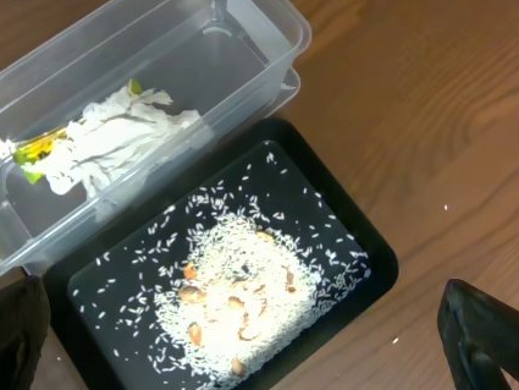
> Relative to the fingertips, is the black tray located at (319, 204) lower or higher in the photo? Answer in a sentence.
The black tray located at (319, 204) is higher in the photo.
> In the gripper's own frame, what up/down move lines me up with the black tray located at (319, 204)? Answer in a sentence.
Move the gripper 12.6cm down.
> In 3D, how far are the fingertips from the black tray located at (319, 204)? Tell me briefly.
Around 31.2cm to the black tray located at (319, 204).
